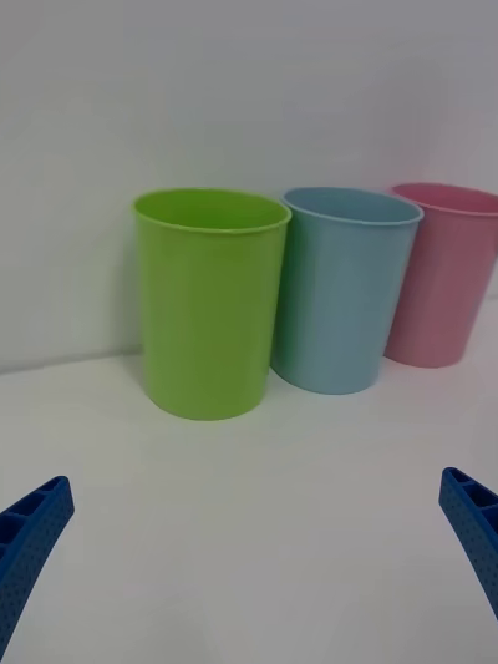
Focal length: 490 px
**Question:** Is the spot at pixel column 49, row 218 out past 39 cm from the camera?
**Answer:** Yep.

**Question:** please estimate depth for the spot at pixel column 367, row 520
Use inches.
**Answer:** 17.2 in.

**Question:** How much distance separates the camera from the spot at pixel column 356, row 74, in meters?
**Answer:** 0.609 m.

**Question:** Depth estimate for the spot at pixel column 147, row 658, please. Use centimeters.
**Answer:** 32.3 cm.

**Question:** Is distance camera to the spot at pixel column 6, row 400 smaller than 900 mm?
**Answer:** Yep.

